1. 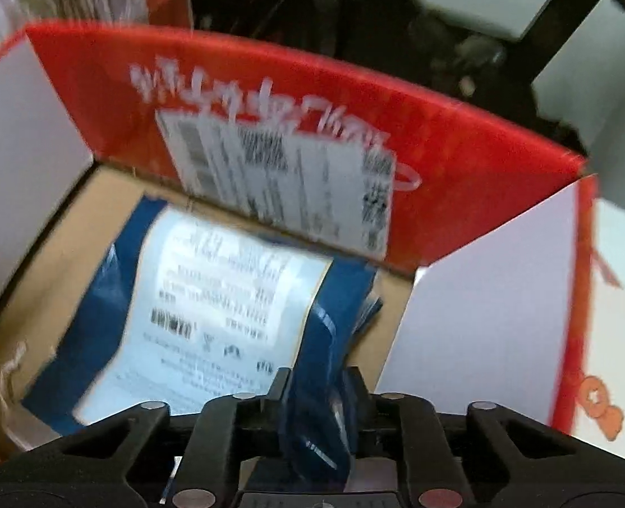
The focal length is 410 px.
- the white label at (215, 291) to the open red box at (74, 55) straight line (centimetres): 15.8
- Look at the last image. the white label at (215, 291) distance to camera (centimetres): 18.7
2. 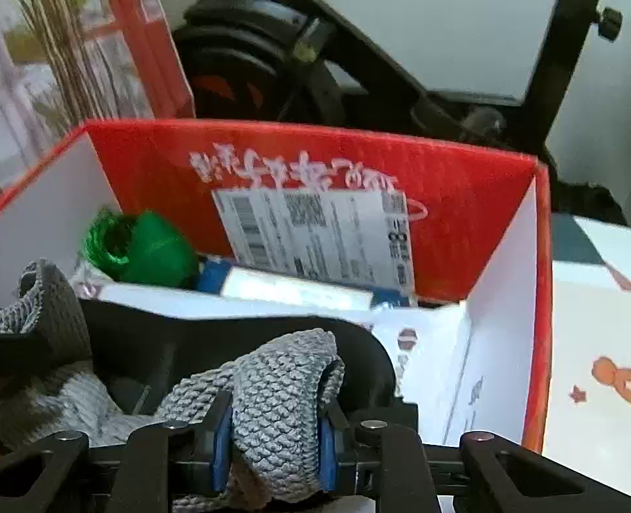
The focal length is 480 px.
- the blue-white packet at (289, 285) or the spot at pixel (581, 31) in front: blue-white packet at (289, 285)
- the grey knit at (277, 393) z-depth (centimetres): 12.7
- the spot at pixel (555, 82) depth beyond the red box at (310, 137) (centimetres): 41.9
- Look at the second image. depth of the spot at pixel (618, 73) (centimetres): 86.2
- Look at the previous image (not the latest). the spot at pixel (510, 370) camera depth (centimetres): 12.4
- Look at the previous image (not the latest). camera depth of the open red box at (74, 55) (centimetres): 19.0
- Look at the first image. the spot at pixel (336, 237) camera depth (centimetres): 23.2
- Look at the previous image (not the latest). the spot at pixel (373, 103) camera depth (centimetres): 15.5
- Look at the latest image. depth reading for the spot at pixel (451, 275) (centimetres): 30.1
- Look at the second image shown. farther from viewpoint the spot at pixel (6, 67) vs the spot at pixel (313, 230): spot at pixel (6, 67)
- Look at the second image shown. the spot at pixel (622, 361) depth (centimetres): 28.5
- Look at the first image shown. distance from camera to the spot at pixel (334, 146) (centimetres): 18.1
